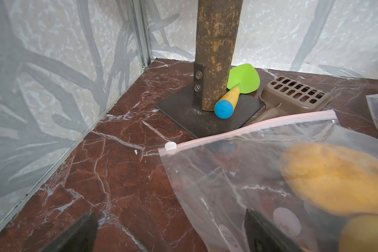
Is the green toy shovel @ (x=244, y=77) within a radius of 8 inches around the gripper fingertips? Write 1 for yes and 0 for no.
0
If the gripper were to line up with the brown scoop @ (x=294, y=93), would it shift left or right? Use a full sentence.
Relative to the end effector, the brown scoop @ (x=294, y=93) falls on the right.
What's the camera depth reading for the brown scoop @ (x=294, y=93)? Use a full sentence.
The camera is separated from the brown scoop @ (x=294, y=93) by 9.8 inches.
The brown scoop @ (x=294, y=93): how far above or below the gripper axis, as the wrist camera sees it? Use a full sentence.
To bring the jaws onto the brown scoop @ (x=294, y=93) vertically in the wrist view, the gripper should travel 1.3 inches up.
